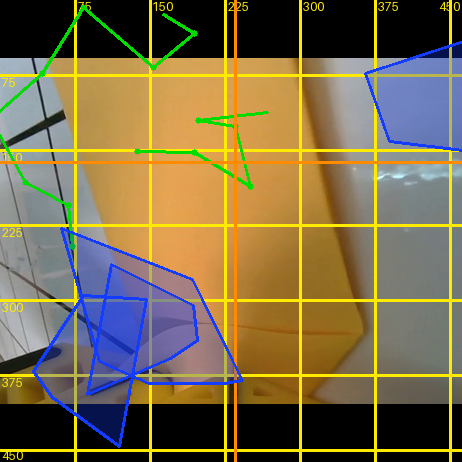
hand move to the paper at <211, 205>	0.6cm left, then 4.8cm up, then 1.6cm forward
